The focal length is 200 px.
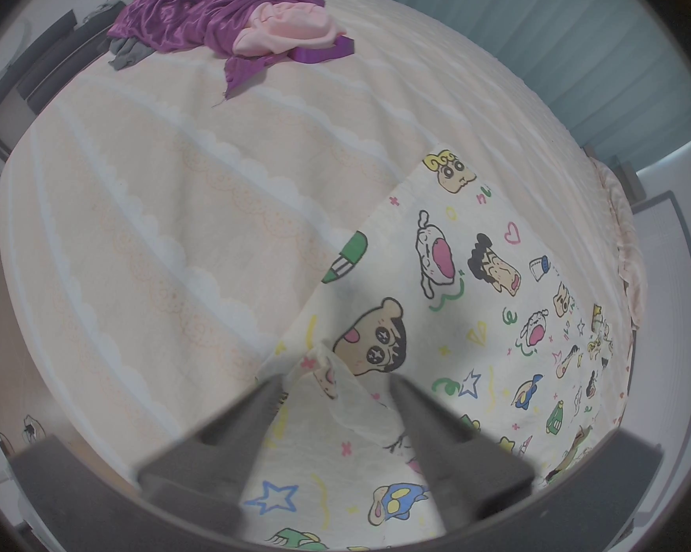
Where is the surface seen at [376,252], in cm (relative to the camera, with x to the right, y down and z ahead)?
(1.9, -1.5, 12.3)

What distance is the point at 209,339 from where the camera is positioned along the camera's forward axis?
0.096 metres

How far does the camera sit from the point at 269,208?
120 millimetres

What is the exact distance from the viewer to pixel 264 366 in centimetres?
10.0

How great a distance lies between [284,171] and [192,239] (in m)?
0.074

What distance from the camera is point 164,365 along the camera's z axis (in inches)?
3.33

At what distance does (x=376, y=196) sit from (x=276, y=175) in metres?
0.071

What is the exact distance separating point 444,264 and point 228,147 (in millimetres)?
179

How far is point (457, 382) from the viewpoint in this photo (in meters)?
0.121

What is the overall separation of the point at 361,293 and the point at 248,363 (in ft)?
0.243

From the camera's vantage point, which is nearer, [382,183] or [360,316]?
[360,316]

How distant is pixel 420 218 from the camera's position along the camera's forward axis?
0.457ft

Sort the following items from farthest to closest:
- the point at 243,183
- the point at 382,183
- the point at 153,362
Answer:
the point at 382,183, the point at 243,183, the point at 153,362

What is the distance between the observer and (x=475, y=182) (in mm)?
166

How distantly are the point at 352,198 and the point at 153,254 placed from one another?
13.5 cm

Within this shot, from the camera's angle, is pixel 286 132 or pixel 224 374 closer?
pixel 224 374

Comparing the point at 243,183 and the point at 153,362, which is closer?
the point at 153,362

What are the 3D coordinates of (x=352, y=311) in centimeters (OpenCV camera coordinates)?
(0.4, 1.9, 11.1)

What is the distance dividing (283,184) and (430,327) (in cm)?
13.3

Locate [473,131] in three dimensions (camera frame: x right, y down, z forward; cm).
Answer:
(15.9, -17.5, 19.3)

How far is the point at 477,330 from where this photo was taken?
134 millimetres

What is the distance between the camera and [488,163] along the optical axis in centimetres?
18.5

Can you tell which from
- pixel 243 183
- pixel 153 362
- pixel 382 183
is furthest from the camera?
pixel 382 183
